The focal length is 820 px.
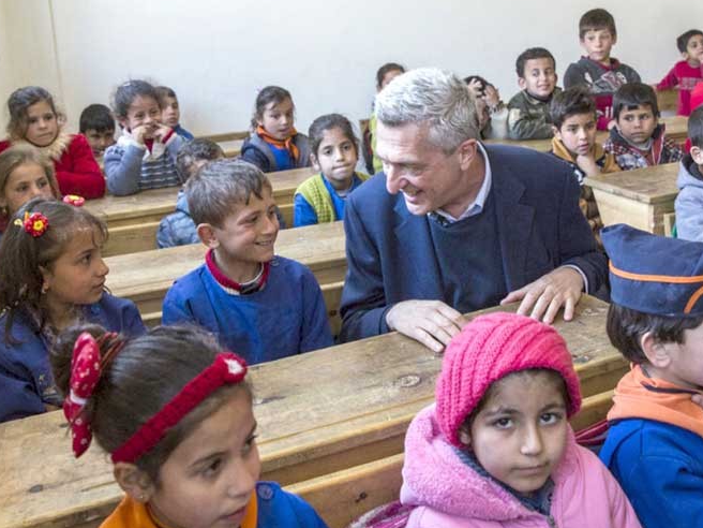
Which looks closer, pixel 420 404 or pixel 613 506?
pixel 613 506

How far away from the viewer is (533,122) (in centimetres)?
524

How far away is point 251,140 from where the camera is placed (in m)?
4.93

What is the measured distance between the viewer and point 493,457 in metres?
1.20

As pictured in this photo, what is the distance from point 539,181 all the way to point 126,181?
2546 millimetres

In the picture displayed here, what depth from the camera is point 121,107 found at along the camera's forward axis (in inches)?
174

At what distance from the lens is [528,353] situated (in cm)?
117

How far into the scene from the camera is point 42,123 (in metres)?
4.08

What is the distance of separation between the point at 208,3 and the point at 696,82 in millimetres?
4503

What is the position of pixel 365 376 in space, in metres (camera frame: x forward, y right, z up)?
(1.65, 0.03, -0.23)

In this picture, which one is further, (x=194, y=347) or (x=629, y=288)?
(x=629, y=288)

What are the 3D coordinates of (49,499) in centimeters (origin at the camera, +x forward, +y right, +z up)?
(127, -46, -36)

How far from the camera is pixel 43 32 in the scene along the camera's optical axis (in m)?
5.92

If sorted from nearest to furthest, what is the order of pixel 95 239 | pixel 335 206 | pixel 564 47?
pixel 95 239, pixel 335 206, pixel 564 47

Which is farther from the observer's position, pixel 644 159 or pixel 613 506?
pixel 644 159

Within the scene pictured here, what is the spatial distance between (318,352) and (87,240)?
2.26ft

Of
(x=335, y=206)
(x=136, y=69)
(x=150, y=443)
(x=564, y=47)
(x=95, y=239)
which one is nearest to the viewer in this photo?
(x=150, y=443)

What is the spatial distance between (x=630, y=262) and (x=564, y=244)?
0.80 meters

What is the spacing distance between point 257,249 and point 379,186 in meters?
0.38

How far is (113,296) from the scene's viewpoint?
2.23 meters

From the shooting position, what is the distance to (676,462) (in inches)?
50.6

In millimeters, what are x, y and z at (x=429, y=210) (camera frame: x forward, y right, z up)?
(2055, 196, 134)

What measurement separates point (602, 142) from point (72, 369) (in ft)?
13.4
